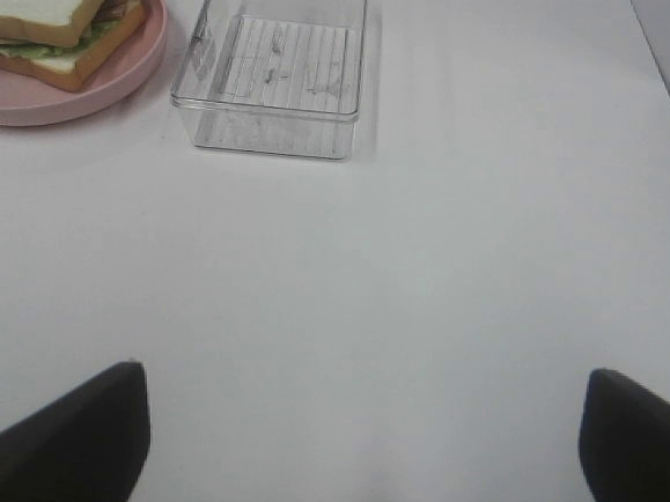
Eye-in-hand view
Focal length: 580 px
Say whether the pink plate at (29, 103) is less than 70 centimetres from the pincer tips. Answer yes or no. yes
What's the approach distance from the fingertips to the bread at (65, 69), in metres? Still 0.365 metres.
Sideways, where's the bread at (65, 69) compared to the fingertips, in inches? Looks like 8.8 inches left.
